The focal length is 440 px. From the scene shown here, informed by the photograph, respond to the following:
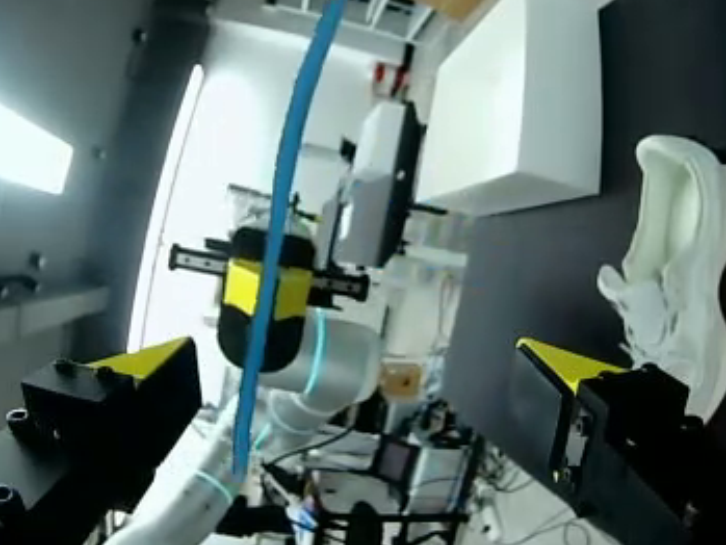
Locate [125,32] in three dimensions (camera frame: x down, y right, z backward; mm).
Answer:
(-2501, -2627, -3769)

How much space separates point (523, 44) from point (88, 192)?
4.955m

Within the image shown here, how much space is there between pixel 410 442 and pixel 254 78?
13.936ft

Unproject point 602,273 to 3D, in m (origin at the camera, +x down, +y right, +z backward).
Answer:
(0.008, 0.188, -0.313)

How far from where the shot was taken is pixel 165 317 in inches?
188.31

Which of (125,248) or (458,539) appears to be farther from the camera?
(125,248)

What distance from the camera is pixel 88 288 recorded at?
4.219 metres

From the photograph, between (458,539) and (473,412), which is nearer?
(473,412)

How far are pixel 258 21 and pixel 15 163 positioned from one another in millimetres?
3816

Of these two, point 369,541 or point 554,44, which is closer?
point 554,44

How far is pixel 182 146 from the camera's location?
14.903ft

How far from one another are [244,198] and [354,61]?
3.631 metres

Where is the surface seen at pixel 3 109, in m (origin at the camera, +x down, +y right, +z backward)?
(-0.611, -1.560, -1.328)

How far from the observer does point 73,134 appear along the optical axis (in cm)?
350.4

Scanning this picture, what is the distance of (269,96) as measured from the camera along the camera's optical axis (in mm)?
4646

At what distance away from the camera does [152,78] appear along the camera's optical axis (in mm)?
4396

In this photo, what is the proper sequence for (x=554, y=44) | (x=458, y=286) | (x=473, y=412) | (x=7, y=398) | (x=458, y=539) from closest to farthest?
(x=554, y=44), (x=473, y=412), (x=458, y=539), (x=458, y=286), (x=7, y=398)

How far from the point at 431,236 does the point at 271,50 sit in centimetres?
309.6

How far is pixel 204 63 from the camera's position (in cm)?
451.0

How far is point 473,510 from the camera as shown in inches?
75.29

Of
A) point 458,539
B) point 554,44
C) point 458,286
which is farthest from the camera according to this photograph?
point 458,286

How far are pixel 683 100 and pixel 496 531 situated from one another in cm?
190.3

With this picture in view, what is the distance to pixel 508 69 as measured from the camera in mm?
533
